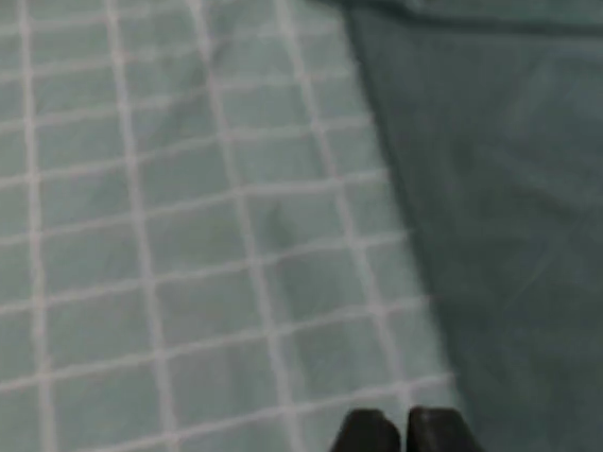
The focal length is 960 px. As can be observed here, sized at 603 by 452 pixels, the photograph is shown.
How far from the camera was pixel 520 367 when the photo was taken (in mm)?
389

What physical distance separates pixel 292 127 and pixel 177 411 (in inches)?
6.41

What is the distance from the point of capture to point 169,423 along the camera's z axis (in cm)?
39.3

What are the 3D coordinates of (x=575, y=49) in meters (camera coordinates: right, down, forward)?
(0.147, -0.095, 0.505)

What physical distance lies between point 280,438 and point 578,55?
0.26 meters

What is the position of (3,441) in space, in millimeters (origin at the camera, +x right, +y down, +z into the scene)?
(-119, 87, 397)

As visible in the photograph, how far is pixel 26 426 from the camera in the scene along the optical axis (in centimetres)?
40.0

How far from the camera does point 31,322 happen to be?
43.0 centimetres

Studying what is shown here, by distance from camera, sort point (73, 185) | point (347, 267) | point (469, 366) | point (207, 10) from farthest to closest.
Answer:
point (207, 10)
point (73, 185)
point (347, 267)
point (469, 366)

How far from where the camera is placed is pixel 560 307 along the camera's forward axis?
0.41 meters

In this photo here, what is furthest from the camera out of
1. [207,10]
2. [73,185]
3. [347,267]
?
[207,10]

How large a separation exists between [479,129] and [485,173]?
2.9cm

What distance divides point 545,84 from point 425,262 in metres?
0.13

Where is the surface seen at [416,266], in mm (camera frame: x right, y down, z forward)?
(52, 18, 427)

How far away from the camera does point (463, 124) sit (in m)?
0.48

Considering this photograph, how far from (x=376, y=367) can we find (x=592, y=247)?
11.4cm

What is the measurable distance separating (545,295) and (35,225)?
239mm

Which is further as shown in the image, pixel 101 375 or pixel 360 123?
pixel 360 123

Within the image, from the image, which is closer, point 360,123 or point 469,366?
point 469,366

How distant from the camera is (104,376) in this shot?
41.0 cm

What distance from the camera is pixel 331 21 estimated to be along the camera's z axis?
1.772 feet

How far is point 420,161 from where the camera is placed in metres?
0.46

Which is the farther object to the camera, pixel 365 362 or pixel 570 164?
pixel 570 164
